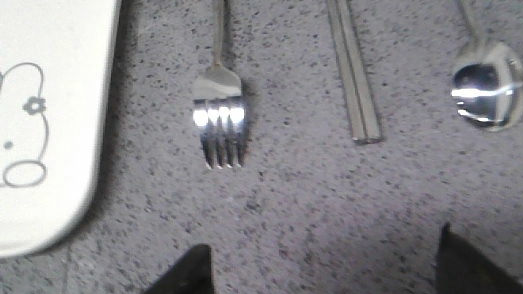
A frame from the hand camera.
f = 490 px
Operator: Align with the spoon @ (490, 82): left or right?
Robot: Right
Operator: How far in the gripper's pointing direction does the spoon @ (490, 82) lie beyond the fingertips?
Robot: Roughly 15.1 cm
